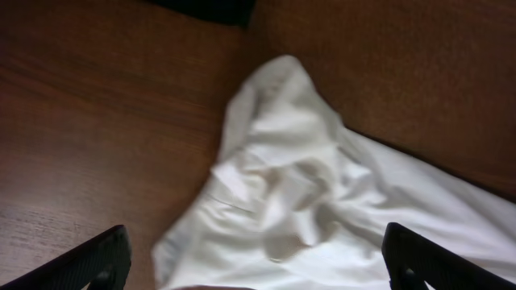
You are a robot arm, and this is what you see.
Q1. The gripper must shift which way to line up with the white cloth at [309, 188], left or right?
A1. Right

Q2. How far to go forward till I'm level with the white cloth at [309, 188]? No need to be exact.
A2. 14 centimeters

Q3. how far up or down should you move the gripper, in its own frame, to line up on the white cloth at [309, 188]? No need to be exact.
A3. 7 centimeters down

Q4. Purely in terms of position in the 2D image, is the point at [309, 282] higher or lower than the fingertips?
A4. Lower

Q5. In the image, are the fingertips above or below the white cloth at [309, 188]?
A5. Below

